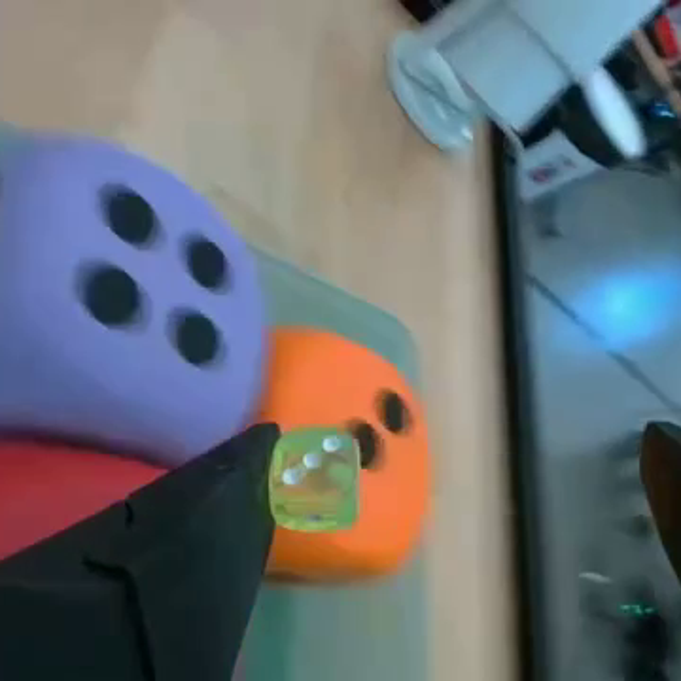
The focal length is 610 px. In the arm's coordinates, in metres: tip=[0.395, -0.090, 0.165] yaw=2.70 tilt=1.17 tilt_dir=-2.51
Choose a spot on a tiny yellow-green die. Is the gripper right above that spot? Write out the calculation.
Tiny yellow-green die: at (311, 479)
Going straight down, the gripper lands at: (70, 582)
Gap right in the picture ≈ -0.022 m (measured parallel to the ground, though from here the point appears right of the landing spot)
Gap up in the picture ≈ -0.008 m (measured parallel to the ground, though from here the point appears above the landing spot)
Picture right, in the arm's axes = (cos(yaw), sin(yaw)) = (cos(2.70), sin(2.70)) = (-0.904, 0.427)
Picture up, in the arm's axes = (-sin(yaw), cos(yaw)) = (-0.427, -0.904)
Move = gap right * picture right + gap up * picture up = -0.022 * (-0.904, 0.427) + (-0.008) * (-0.427, -0.904) = (0.023, -0.002) m
Target = tip + move = (0.395, -0.090) + (0.023, -0.002) = (0.418, -0.092) m
Length of the move = sqrt(0.023^2 + (-0.002)^2) = 0.023 m
Lined up (within 0.02 m)? 0.023 >= 0.02, so no
